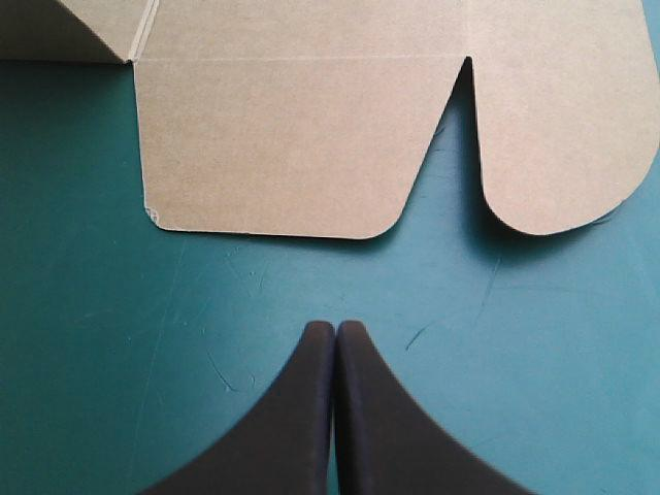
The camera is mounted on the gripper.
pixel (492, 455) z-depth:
19.9 centimeters.
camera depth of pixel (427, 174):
24.9 centimeters.
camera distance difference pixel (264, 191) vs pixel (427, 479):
18.6 centimeters.
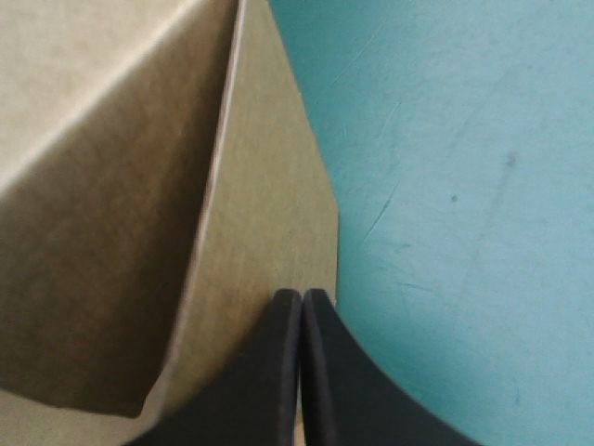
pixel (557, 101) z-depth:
25.7 centimeters.
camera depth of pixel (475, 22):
28.1 centimeters.
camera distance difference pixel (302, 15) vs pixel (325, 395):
23.7 centimeters.
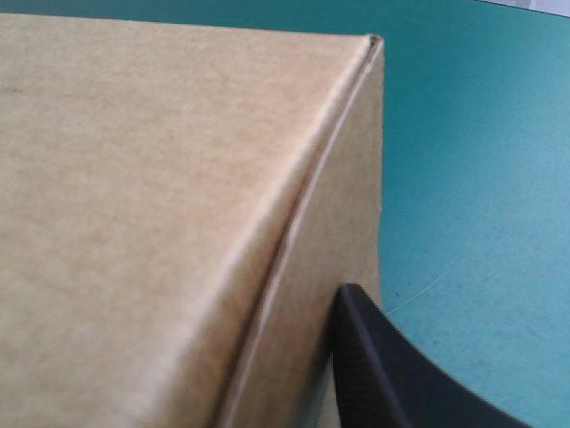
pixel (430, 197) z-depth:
29.1 centimeters.
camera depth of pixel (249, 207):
7.4 centimeters.
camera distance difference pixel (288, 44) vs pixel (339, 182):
2.1 centimeters.
